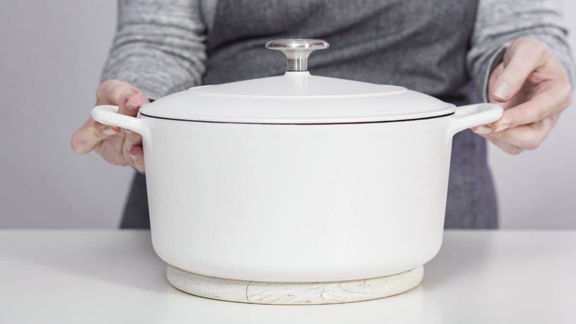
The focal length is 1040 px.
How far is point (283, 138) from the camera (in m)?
0.80
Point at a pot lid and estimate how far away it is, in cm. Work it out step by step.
Pixel: (296, 97)
Edge pixels: (140, 111), (453, 106)
Apparent span = √((453 − 140)² + (111 − 106)²) = 313 px
Real span ≈ 25.5 cm
Distance from the camera = focal length × real span / apparent span = 1040 × 25.5 / 313 = 84.7 cm
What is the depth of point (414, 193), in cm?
85.3
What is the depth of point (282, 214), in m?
0.82
